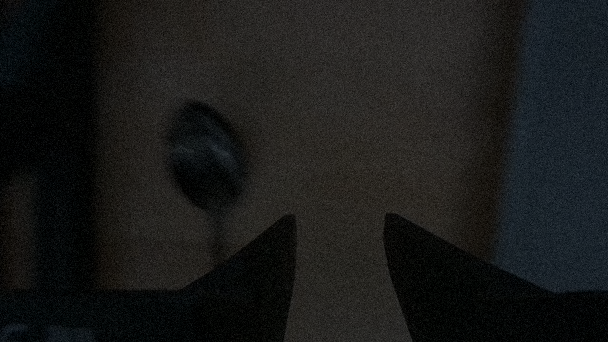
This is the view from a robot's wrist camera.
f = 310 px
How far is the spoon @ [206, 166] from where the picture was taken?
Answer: 5.8 inches.
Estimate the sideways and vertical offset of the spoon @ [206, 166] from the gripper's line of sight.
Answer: Left 2.3 inches, up 0.3 inches.
